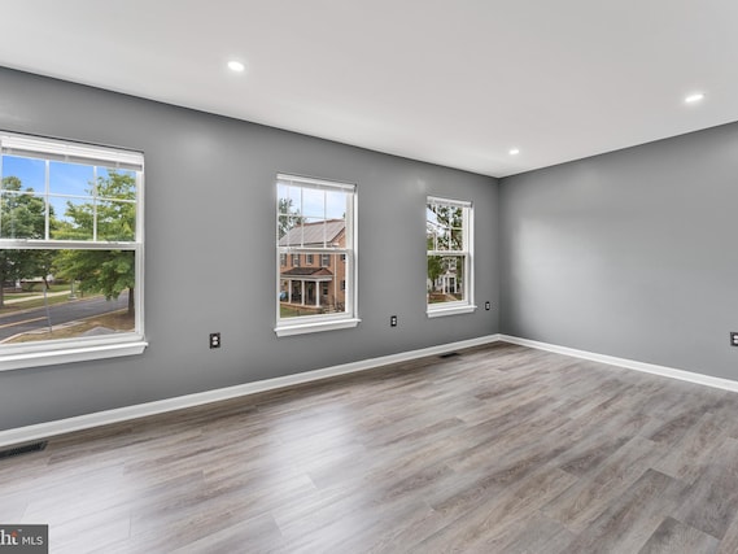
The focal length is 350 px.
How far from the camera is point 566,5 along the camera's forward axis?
1800 mm

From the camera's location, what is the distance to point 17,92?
7.92ft

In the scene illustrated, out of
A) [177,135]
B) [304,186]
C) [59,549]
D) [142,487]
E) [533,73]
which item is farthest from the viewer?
[304,186]

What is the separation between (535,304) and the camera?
16.2ft

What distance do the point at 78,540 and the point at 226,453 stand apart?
2.61 feet

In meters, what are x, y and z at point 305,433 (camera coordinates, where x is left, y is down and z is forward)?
(0.45, 1.12, 2.51)

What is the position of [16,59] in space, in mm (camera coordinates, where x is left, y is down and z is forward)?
(2267, -1400, 2296)

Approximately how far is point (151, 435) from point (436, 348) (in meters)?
3.25

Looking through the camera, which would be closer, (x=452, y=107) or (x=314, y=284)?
(x=452, y=107)

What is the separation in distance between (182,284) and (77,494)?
1547 mm

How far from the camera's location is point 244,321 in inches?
128

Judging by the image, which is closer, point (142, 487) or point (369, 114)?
point (142, 487)

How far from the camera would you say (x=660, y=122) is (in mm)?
3246

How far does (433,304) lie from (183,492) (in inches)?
138

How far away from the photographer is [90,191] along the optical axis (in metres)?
2.72

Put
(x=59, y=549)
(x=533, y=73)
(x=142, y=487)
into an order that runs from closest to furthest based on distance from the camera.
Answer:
(x=59, y=549) → (x=142, y=487) → (x=533, y=73)

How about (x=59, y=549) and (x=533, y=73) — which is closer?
(x=59, y=549)

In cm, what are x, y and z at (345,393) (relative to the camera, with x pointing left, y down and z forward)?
(22, 108, 326)

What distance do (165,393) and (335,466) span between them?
5.50 feet

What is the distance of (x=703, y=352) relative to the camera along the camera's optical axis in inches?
136

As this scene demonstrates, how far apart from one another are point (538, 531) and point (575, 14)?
259cm

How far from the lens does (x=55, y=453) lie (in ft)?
7.43

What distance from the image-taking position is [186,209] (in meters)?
2.98
